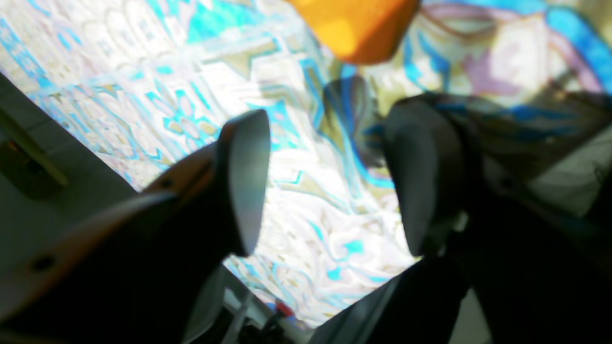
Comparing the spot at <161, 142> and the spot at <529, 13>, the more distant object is the spot at <161, 142>.
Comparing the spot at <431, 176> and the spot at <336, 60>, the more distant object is the spot at <336, 60>.
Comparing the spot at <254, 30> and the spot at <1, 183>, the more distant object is the spot at <1, 183>.
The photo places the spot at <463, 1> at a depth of 2.9in.
